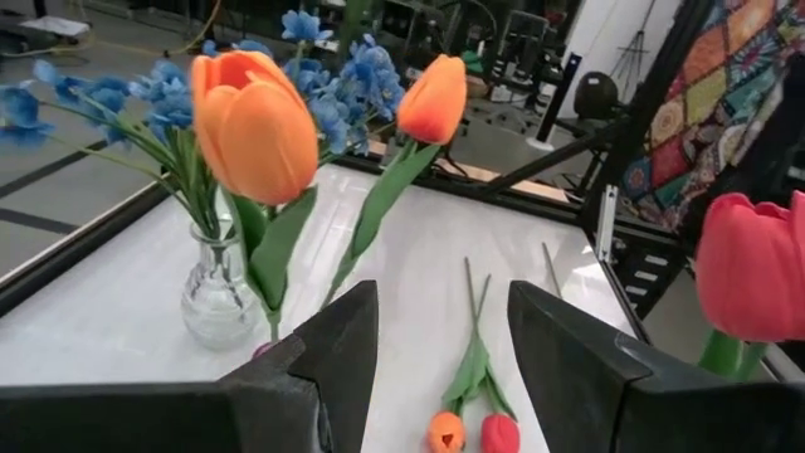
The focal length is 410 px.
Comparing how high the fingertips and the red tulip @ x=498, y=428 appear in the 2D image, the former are higher.
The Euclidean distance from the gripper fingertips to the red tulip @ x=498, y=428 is 332mm.
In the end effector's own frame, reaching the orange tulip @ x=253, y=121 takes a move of 49mm left, 46mm up and 10mm forward.
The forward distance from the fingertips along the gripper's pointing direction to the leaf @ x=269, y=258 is 53mm.
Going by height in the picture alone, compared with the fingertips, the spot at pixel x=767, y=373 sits lower.
